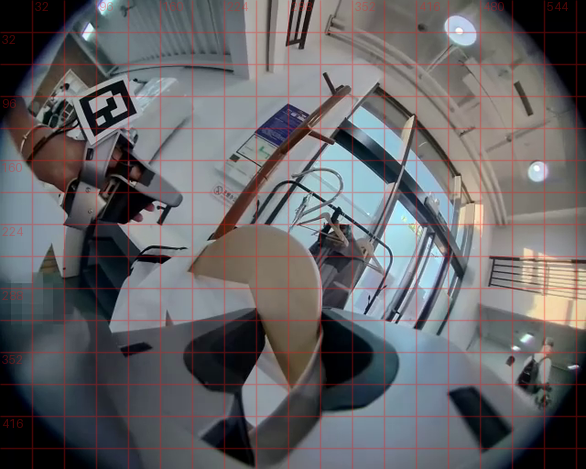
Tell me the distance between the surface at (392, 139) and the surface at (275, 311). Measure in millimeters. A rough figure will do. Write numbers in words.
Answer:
two thousand six hundred sixty-five millimetres
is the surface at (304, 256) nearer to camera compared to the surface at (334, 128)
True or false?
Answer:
true
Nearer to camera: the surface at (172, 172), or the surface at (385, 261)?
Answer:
the surface at (172, 172)
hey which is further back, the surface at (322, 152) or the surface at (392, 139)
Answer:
the surface at (392, 139)
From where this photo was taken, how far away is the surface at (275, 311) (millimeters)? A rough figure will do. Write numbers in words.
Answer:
eighty-five millimetres
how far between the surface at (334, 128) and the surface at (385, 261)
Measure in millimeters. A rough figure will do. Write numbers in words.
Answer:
one thousand five hundred twenty-eight millimetres
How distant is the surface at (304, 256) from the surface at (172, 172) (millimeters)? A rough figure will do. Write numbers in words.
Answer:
one thousand two hundred ninety-three millimetres
